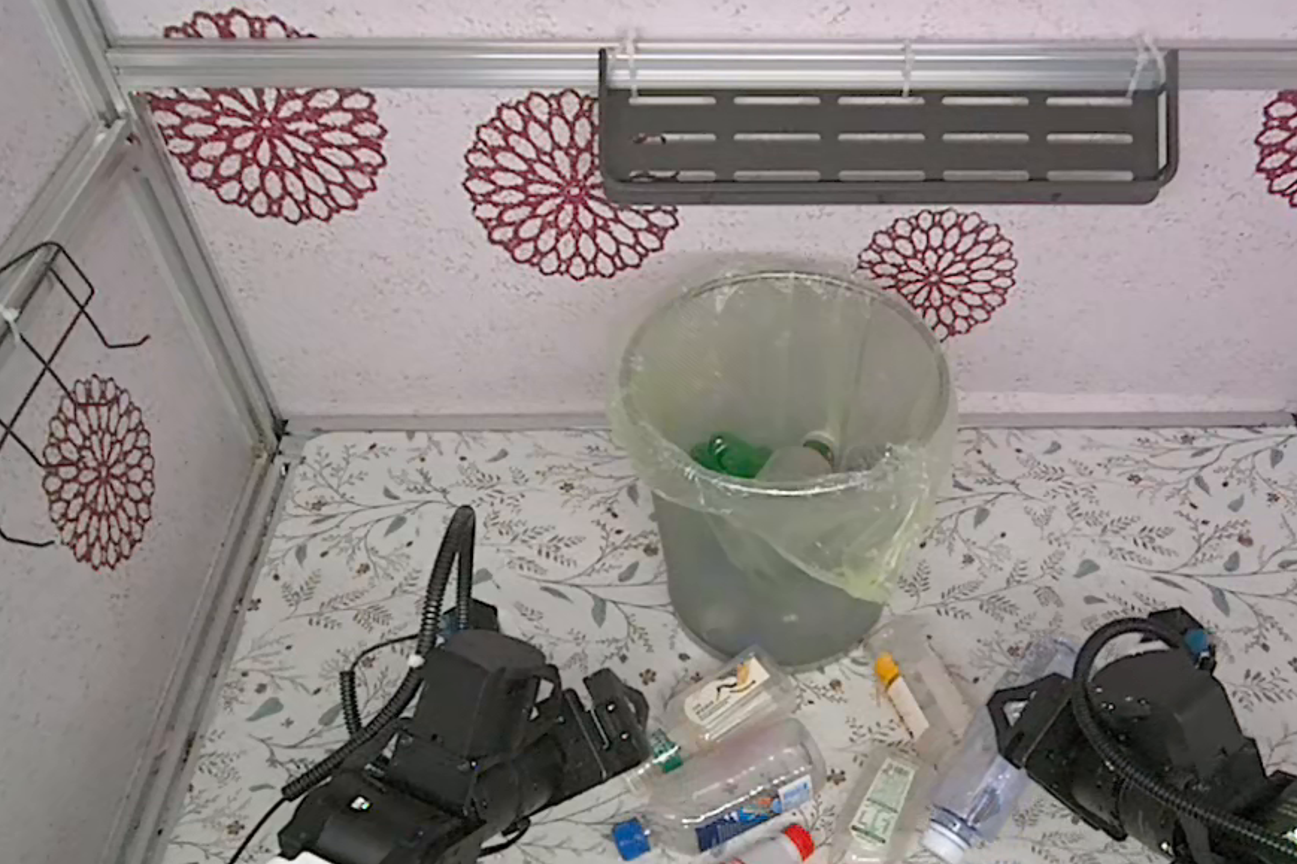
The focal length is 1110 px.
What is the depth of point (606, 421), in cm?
87.4
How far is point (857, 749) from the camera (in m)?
0.979
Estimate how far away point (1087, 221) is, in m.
1.098
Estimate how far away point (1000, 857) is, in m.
0.919
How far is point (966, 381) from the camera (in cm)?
125.6
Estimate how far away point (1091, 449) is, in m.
1.217
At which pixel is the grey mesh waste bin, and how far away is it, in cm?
(785, 426), 105.6 cm
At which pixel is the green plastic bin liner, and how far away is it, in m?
(809, 418), 1.054 m
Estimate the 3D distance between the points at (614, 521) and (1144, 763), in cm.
66.6
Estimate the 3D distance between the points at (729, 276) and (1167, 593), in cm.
53.5
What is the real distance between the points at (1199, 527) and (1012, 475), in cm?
19.6
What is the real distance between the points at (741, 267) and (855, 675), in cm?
38.3
